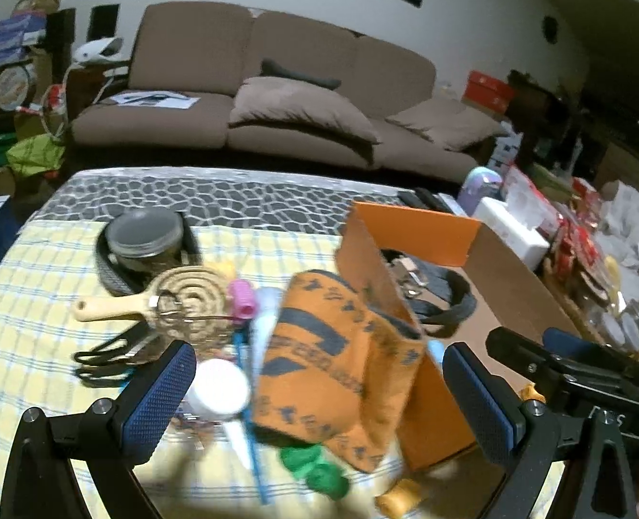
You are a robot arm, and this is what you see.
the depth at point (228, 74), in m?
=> About 1.194 m.
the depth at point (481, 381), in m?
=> About 0.076 m.
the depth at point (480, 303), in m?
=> About 0.412 m.
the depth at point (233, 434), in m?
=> About 0.192 m.
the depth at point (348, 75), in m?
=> About 1.378 m.
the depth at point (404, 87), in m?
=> About 1.502 m.
